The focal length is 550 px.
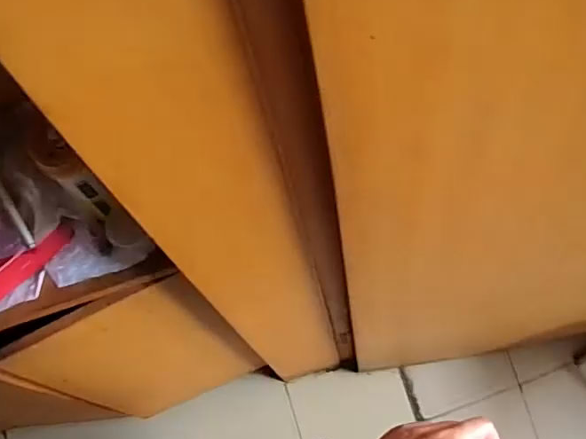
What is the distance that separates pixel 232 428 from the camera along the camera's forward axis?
1.257 metres

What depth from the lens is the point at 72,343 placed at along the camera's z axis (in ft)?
2.734

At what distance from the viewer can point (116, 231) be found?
0.736m

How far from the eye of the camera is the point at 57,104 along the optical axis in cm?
36.3
